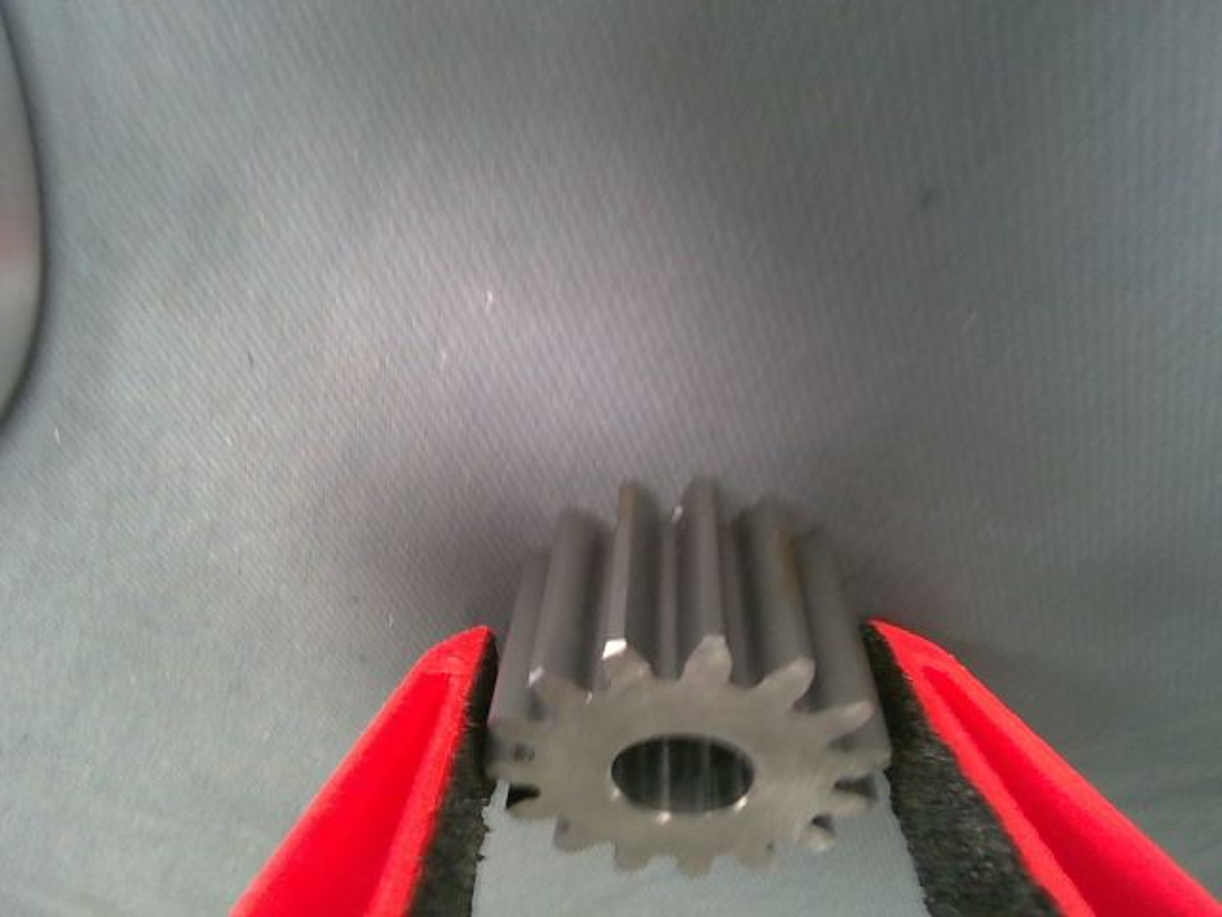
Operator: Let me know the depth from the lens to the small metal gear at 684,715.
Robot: Around 7.2 centimeters.
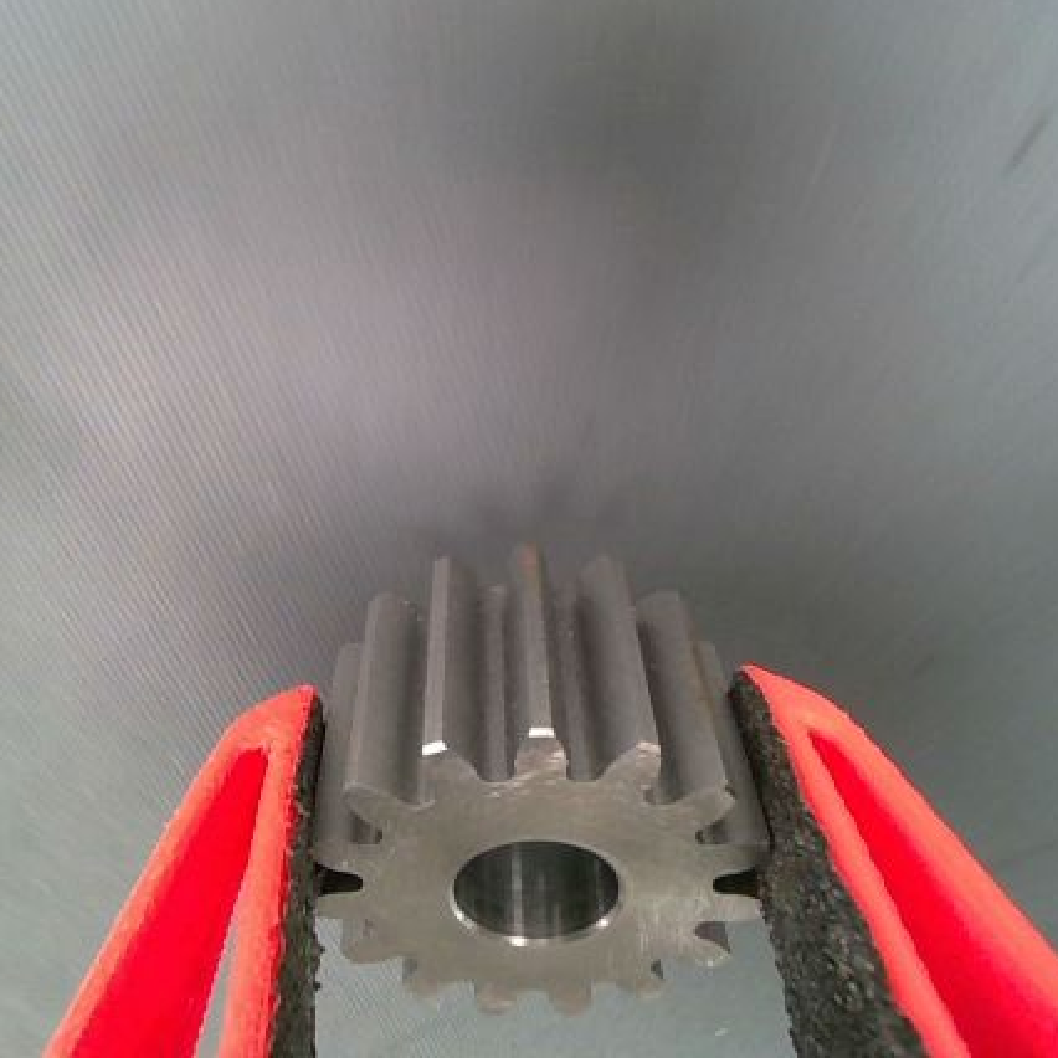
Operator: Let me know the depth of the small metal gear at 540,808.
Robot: Around 7.8 centimeters.
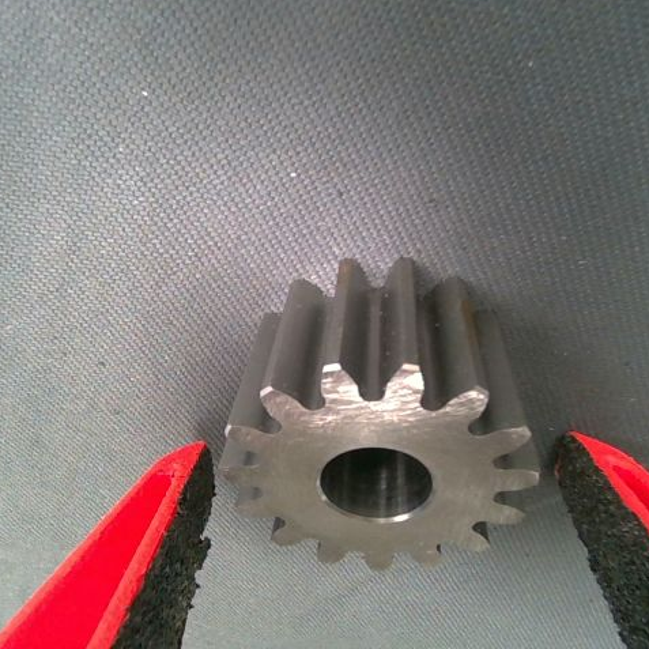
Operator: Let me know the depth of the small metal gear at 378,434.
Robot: Around 6.8 centimeters.
